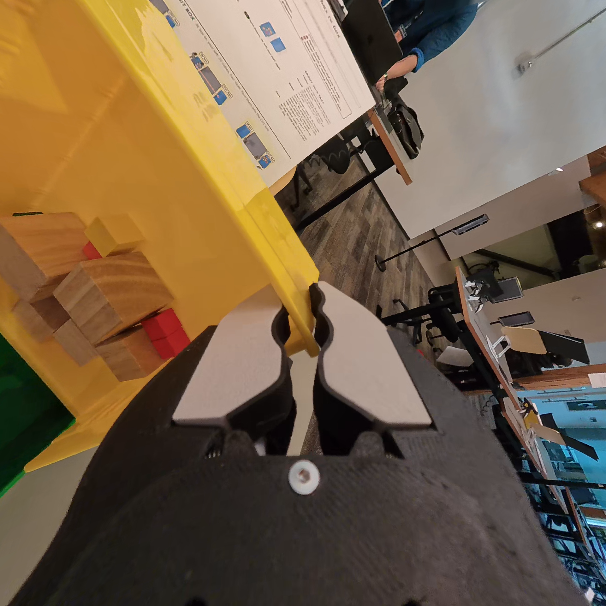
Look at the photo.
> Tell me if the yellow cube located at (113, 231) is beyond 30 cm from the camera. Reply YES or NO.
NO.
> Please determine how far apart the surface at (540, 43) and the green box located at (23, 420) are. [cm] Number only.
490.1
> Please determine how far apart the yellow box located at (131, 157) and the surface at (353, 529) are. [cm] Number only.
23.7
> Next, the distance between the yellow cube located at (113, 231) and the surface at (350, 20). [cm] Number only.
174.5
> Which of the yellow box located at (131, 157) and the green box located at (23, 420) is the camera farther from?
green box
